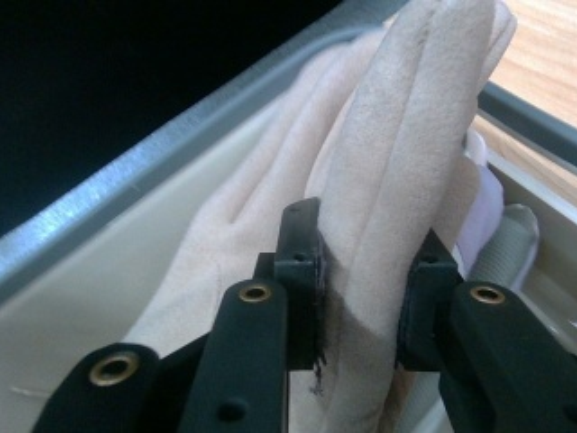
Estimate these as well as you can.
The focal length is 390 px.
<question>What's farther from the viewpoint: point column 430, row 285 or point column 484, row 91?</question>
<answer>point column 484, row 91</answer>
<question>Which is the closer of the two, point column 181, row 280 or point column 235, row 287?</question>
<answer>point column 235, row 287</answer>
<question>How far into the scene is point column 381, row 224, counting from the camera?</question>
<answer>7.8 cm</answer>
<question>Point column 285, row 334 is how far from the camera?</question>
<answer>6.1 cm</answer>
